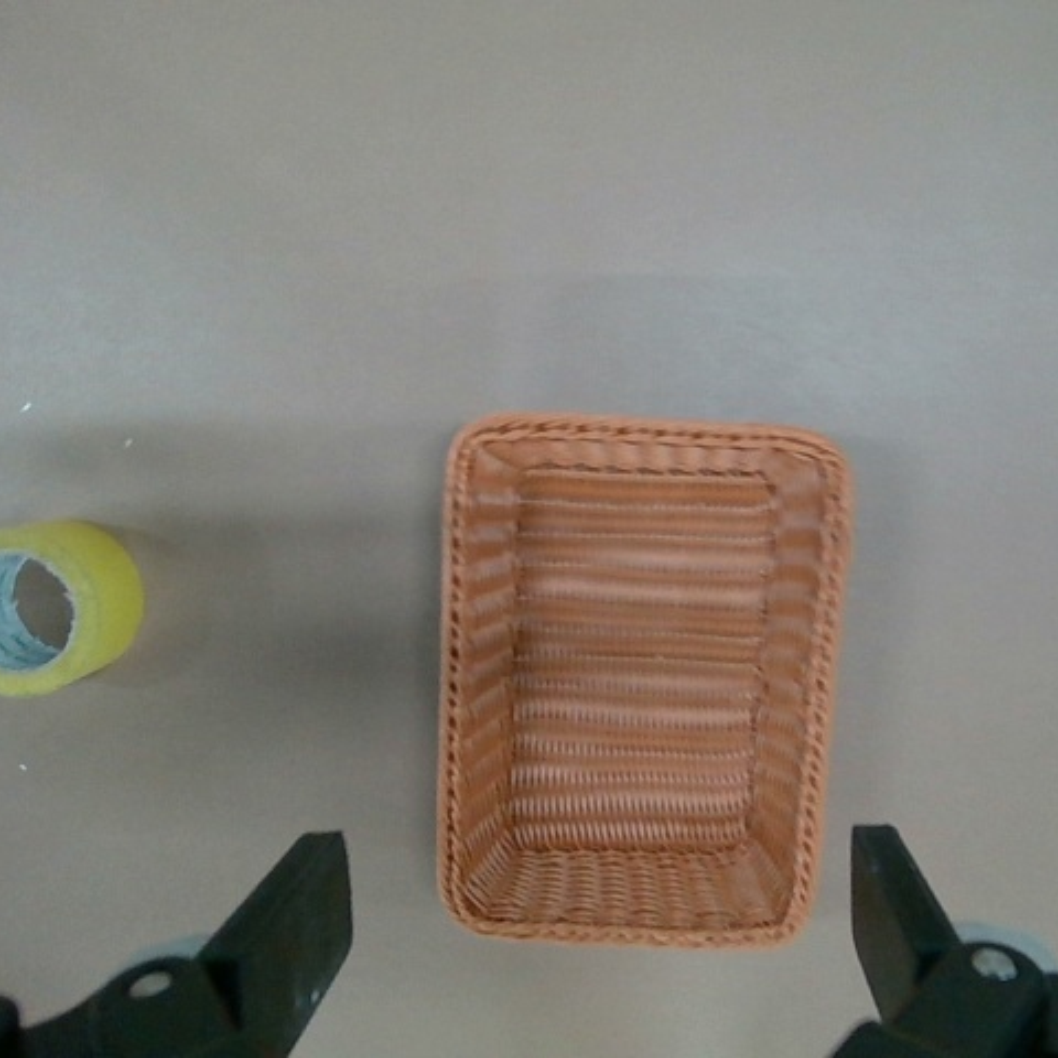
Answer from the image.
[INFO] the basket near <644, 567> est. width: 24 centimetres.
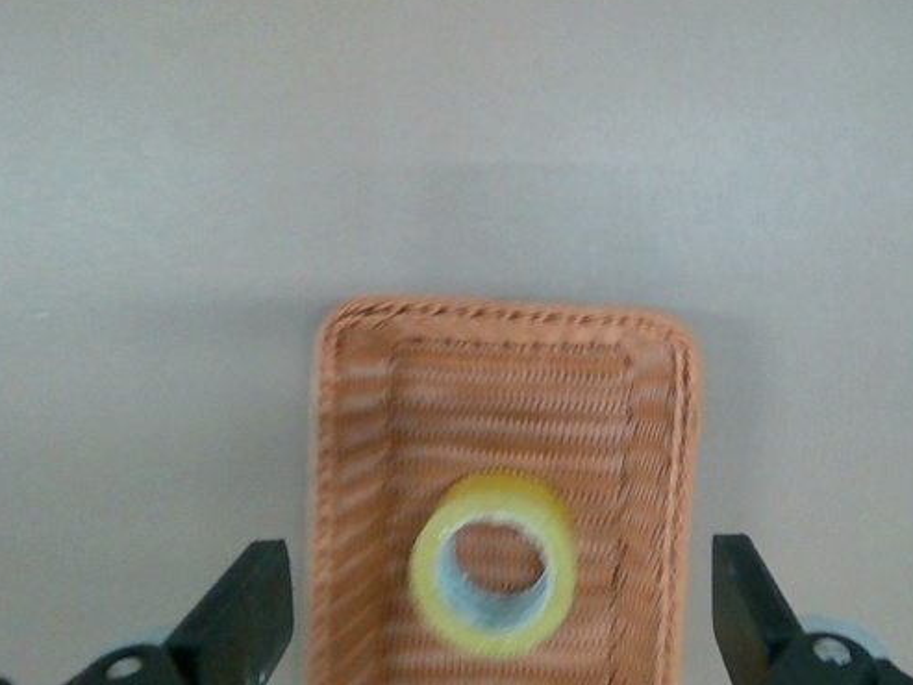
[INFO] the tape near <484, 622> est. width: 11 centimetres.
